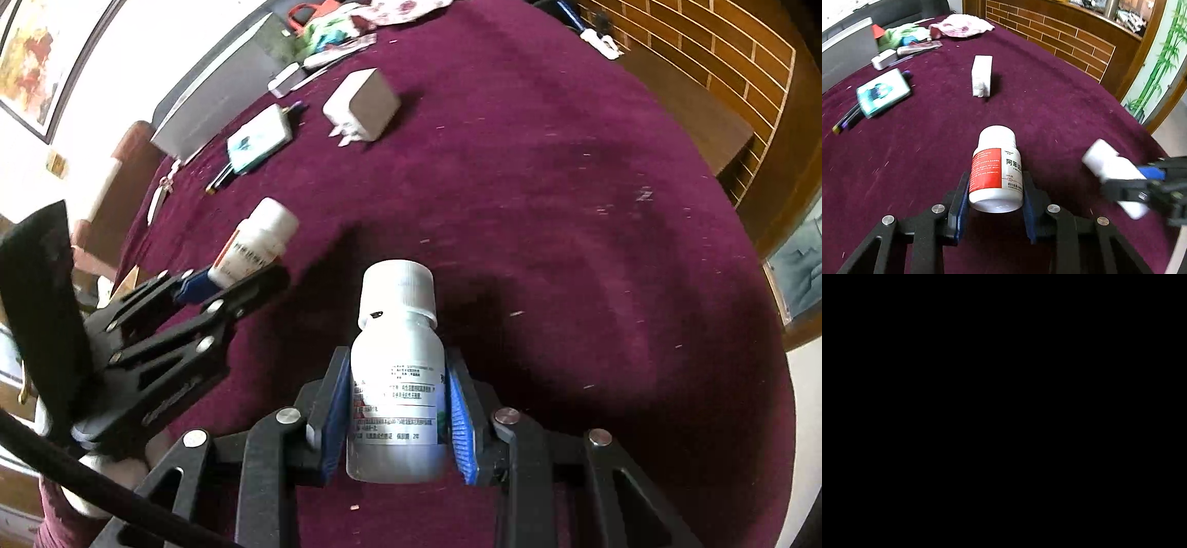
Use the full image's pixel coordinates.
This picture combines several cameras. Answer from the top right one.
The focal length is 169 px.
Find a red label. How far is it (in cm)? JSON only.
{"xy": [996, 171], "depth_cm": 10.0}
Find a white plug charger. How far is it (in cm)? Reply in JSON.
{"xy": [981, 79], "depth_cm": 20.5}
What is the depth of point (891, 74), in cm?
21.6
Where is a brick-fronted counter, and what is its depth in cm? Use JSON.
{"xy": [1049, 27], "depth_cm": 72.4}
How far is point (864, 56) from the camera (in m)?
0.266
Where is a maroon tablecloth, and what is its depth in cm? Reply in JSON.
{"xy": [938, 146], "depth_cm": 18.4}
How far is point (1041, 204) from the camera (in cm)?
8.2
